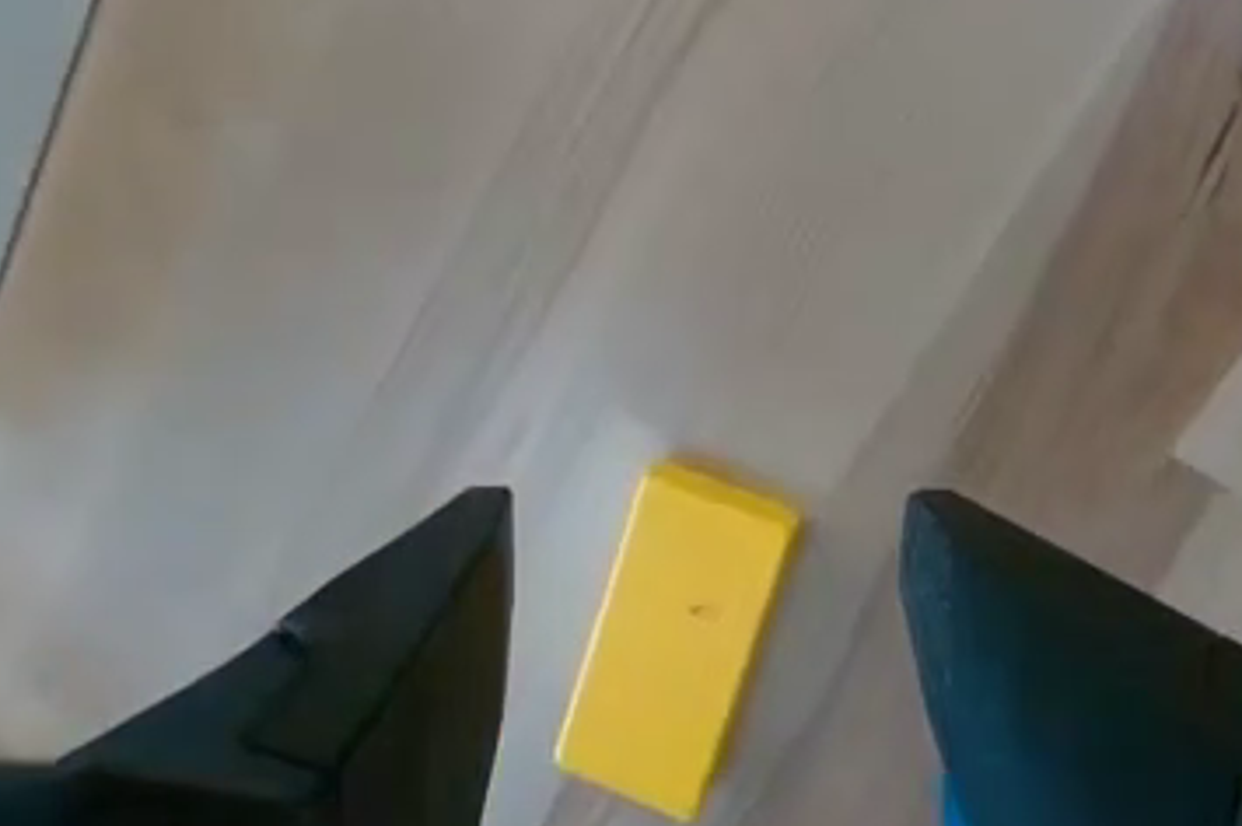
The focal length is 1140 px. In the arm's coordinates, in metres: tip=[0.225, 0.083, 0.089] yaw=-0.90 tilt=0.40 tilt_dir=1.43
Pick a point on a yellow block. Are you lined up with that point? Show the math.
Yellow block: pixel (711, 530)
Where the gripper would land: (839, 418)
Error right in the picture ≈ -0.021 m
Error up in the picture ≈ -0.020 m
Picture right, in the arm's axes = (cos(yaw), sin(yaw)) = (cos(-0.90), sin(-0.90)) = (0.622, -0.783)
Picture up, in the arm's axes = (-sin(yaw), cos(yaw)) = (0.783, 0.622)
Move = error right · picture right + error up · picture up = -0.021 · (0.622, -0.783) + (-0.020) · (0.783, 0.622) = (-0.029, 0.004) m
Goal = tip + move = (0.225, 0.083) + (-0.029, 0.004) = (0.196, 0.087) m
Distance to move = √((-0.029)² + 0.004²) = 0.029 m
Lined up (within 0.02 m)? 0.029 ≥ 0.02, so no
